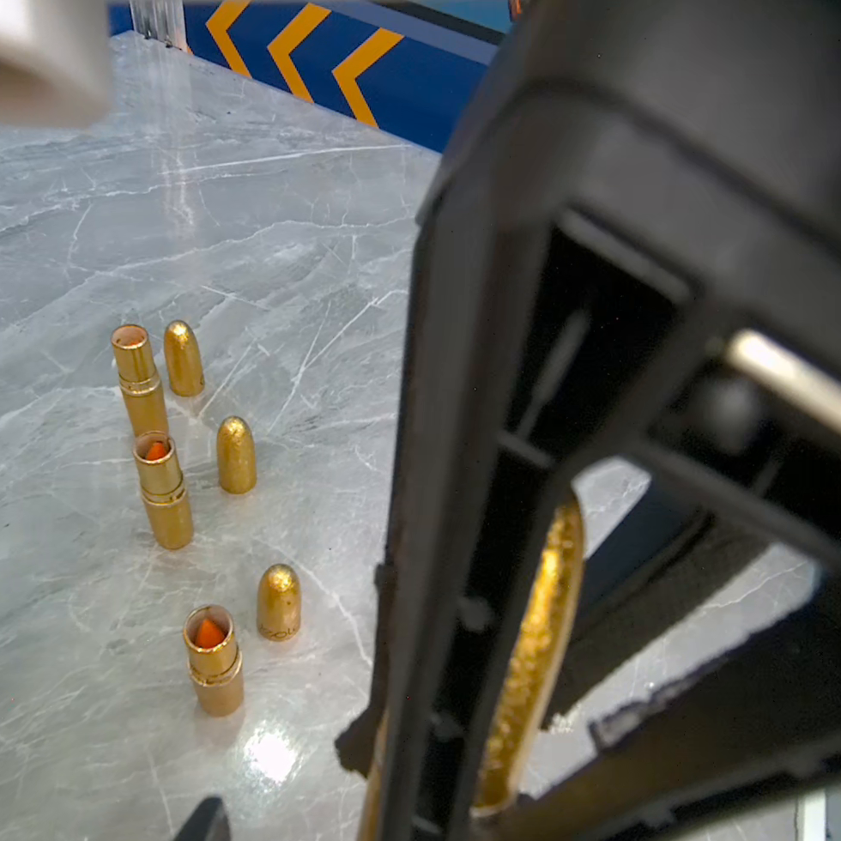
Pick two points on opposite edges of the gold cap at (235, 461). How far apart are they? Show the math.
True span ~ 4.0 cm
Edge pixels: (233, 416), (238, 494)
Apparent span = sqrt((238 - 233)**2 + (494 - 416)**2) = 78 px
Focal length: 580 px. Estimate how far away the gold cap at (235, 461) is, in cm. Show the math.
Depth = focal length * true span / apparent span = 580 * 4.0 / 78 = 29.7 cm
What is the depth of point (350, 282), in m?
0.407
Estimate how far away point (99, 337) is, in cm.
34.5
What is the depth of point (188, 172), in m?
0.463
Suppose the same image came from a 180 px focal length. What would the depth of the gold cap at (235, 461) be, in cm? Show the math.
Depth = focal length * true span / apparent span = 180 * 4.0 / 78 = 9.2 cm
